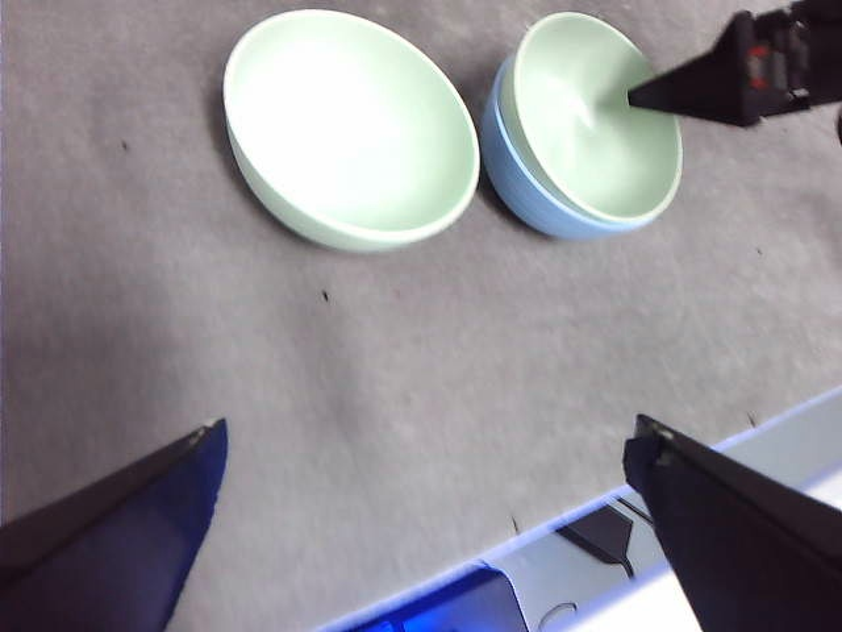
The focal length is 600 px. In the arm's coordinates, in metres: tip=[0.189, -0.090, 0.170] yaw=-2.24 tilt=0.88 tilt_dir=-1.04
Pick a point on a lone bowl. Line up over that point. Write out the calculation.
Lone bowl: pixel (350, 125)
Spot straight below the gripper: (280, 524)
Error right in the picture ≈ 0.015 m
Error up in the picture ≈ 0.228 m
Picture right, in the arm's axes = (cos(yaw), sin(yaw)) = (cos(-2.24), sin(-2.24)) = (-0.620, -0.784)
Picture up, in the arm's axes = (-sin(yaw), cos(yaw)) = (0.784, -0.620)
Move = error right × picture right + error up × picture up = 0.015 × (-0.620, -0.784) + 0.228 × (0.784, -0.620) = (0.169, -0.153) m
Goal = tip + move = (0.189, -0.090) + (0.169, -0.153) = (0.358, -0.243) m
Length of the move = √(0.169² + (-0.153)²) = 0.228 m
Lined up before the move (within 0.02 m)? 0.228 ≥ 0.02, so no
